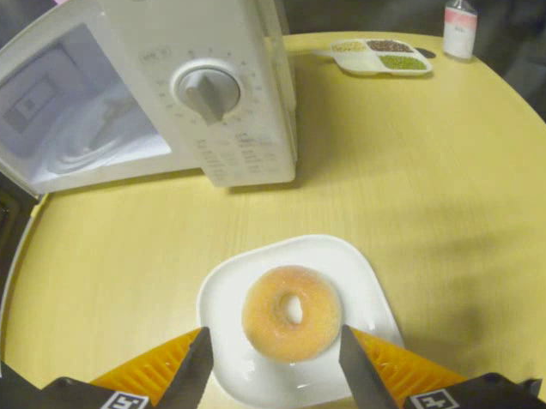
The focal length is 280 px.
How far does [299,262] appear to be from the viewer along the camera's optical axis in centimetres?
20.6

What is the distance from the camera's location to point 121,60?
0.155 m

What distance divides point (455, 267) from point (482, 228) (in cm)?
5.3

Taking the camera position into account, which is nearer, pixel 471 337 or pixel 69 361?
pixel 471 337

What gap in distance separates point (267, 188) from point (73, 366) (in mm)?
308

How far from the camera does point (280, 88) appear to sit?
0.172 metres

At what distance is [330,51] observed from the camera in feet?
1.274

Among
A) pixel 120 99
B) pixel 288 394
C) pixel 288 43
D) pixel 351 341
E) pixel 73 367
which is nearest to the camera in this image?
pixel 351 341

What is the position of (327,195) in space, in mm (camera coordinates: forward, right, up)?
(244, 49, 9)

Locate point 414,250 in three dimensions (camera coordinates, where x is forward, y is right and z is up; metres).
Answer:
(0.197, 0.113, -0.041)

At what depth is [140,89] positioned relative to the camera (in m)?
0.183

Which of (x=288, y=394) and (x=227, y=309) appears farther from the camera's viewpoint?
(x=227, y=309)

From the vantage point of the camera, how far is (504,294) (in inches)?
6.04

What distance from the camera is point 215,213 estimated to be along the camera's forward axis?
25.8 cm

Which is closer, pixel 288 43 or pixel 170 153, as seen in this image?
pixel 170 153

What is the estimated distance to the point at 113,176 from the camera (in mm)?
290

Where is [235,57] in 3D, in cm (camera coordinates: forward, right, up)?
(13.4, -2.1, 9.4)

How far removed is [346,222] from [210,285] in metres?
0.126

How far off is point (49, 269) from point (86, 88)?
348mm

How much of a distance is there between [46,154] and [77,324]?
0.291 m

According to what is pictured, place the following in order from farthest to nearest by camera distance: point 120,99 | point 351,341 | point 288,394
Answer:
point 120,99, point 288,394, point 351,341

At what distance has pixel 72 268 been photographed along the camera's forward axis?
0.842 ft
